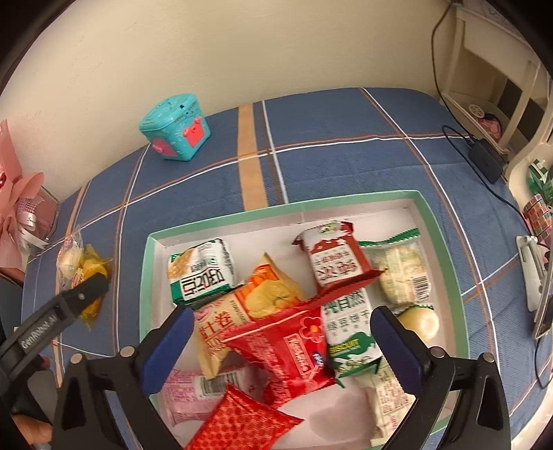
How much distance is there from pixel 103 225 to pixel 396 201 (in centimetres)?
41.3

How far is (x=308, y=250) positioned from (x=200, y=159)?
212 millimetres

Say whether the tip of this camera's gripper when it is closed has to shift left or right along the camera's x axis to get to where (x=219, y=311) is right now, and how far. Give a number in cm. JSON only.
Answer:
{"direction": "left", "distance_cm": 4.5}

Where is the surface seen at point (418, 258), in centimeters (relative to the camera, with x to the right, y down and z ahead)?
(12.1, 1.3, 15.7)

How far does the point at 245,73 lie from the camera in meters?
0.29

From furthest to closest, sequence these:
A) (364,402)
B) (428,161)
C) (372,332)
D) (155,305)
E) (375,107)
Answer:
(375,107), (428,161), (155,305), (364,402), (372,332)

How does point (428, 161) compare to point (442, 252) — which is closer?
point (442, 252)

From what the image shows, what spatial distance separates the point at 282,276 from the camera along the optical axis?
16.4 centimetres

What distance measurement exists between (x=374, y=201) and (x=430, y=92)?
0.44m

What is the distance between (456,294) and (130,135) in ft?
1.91

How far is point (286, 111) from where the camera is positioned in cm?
29.0

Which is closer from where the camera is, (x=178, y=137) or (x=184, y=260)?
(x=184, y=260)

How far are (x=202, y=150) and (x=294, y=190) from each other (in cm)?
16.6

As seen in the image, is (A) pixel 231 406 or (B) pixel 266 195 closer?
(A) pixel 231 406

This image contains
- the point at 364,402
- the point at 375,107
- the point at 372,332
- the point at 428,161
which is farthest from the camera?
the point at 375,107

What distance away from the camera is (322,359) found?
12.3cm

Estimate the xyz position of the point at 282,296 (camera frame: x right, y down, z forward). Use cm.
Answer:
(0.2, 3.8, 15.2)

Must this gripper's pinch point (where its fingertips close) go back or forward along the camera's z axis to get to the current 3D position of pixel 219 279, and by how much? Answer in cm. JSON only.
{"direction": "forward", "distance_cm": 3.8}

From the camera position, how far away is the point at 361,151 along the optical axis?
0.24 metres

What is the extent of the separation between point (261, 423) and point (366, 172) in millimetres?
260

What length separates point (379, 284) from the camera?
0.517 ft

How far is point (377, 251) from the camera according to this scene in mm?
169

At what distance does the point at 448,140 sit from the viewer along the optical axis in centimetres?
21.6

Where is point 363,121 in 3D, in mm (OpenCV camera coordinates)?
(124, -182, 261)

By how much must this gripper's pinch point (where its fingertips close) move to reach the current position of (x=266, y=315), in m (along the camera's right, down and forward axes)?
(-0.011, 0.013, 0.012)

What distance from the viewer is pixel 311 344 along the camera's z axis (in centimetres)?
12.6

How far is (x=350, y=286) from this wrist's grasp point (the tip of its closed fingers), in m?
0.05
